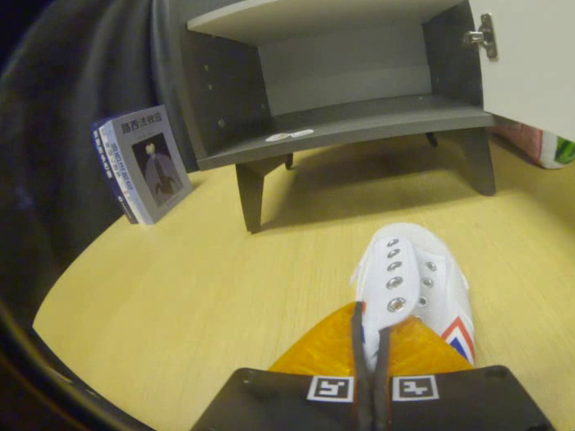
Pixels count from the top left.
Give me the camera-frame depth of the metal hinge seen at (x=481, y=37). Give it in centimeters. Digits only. 15.7
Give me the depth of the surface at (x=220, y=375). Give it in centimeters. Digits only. 18.9
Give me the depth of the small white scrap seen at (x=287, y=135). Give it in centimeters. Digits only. 29.5
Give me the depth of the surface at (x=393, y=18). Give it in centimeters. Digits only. 29.9
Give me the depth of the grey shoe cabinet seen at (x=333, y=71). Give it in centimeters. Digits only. 44.2
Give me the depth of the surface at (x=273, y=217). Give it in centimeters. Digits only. 40.4
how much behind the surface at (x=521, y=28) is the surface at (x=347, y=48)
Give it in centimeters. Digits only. 30.7
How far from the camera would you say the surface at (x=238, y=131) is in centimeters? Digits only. 37.1
